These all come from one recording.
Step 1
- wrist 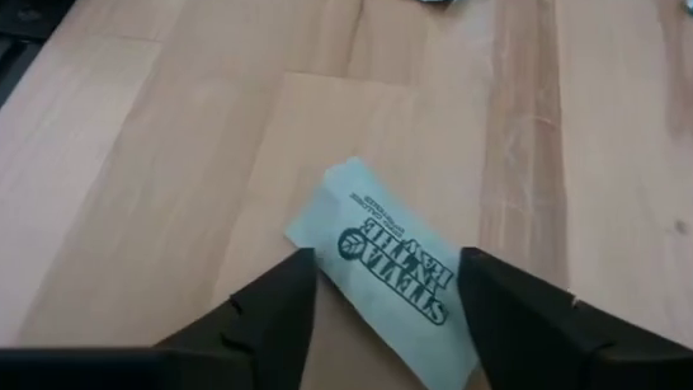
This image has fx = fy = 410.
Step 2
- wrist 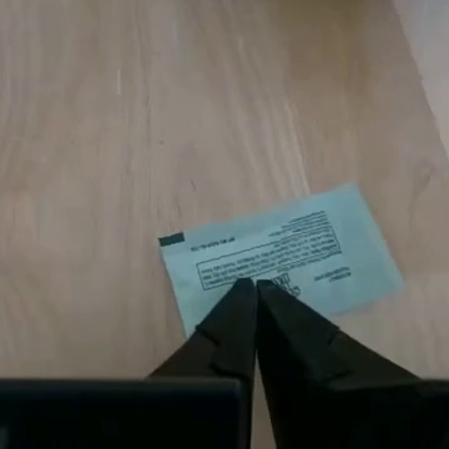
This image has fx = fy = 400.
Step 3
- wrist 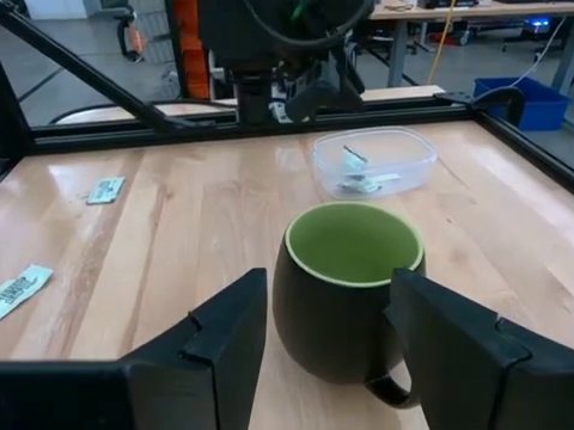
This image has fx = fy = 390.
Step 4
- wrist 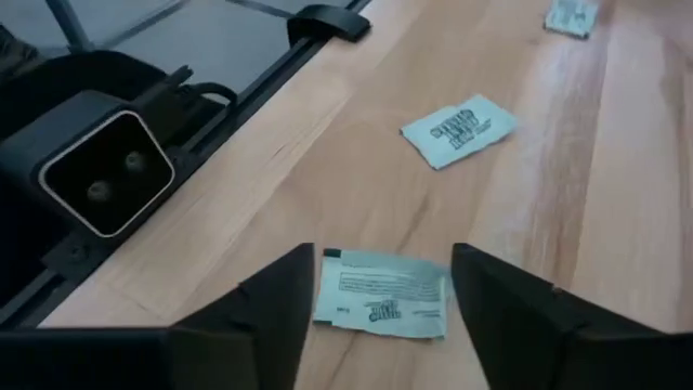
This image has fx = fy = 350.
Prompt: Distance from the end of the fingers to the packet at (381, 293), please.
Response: Approximately 3.9 cm.

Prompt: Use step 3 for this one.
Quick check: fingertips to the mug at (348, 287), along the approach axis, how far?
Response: Approximately 8.5 cm.

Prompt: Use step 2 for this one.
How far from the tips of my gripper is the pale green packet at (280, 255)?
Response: Approximately 1.5 cm.

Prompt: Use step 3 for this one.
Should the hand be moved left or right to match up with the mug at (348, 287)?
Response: Right.

